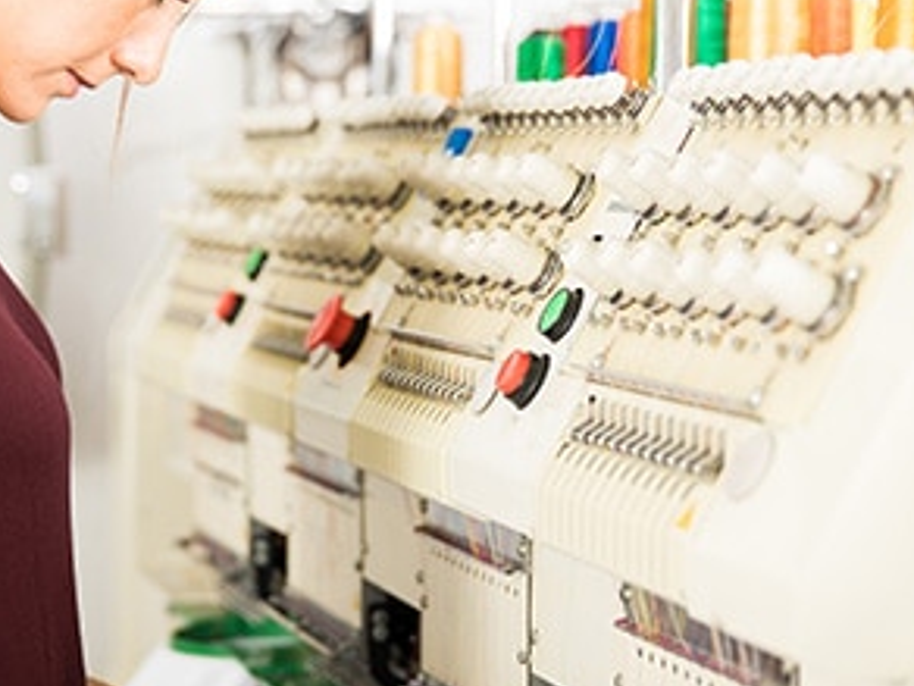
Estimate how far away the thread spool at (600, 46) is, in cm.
221.9
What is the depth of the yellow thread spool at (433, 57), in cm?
277.5
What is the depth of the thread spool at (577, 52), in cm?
228.3
